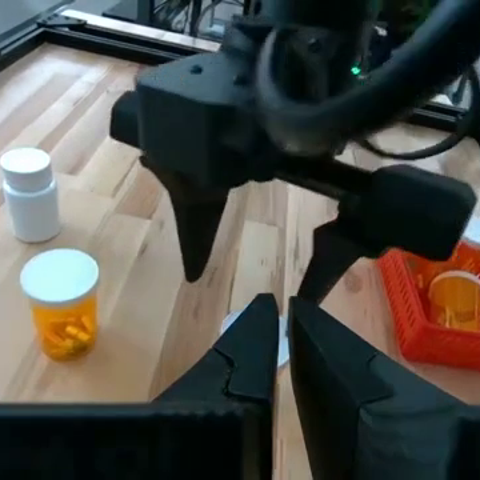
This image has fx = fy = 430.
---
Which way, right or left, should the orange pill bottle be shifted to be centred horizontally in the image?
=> right
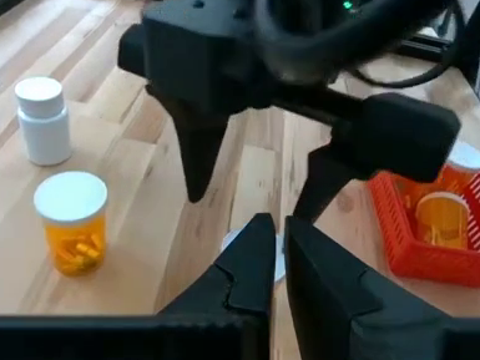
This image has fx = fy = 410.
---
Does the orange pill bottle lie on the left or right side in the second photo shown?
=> left
